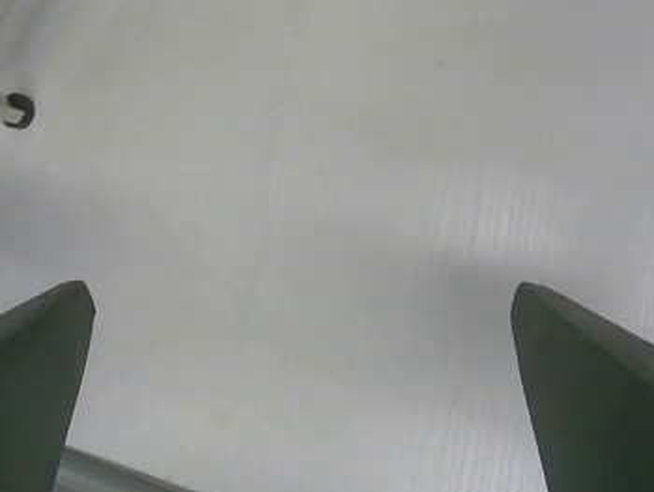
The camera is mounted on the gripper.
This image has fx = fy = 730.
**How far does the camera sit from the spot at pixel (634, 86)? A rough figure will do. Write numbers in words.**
Thirty-five centimetres.

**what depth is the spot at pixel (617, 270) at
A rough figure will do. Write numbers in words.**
Thirty-five centimetres.

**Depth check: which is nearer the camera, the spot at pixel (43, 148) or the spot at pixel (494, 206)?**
The spot at pixel (494, 206).

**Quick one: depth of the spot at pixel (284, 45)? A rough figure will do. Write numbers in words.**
Forty-one centimetres.

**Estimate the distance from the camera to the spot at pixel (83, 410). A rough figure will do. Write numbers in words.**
Forty-five centimetres.

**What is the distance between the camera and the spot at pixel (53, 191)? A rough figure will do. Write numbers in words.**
Forty-six centimetres.

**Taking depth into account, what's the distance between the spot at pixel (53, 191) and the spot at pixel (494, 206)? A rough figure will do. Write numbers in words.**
Twenty-eight centimetres.

